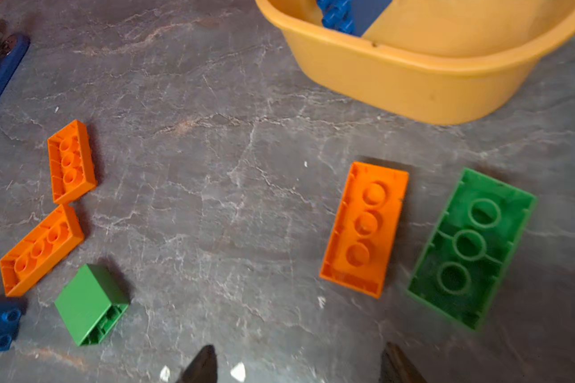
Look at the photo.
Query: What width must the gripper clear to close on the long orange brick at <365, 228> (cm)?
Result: 3.3cm.
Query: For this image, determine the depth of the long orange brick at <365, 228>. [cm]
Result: 16.4cm.
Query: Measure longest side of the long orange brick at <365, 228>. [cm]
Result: 6.5cm.
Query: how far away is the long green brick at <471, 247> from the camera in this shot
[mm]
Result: 140mm.
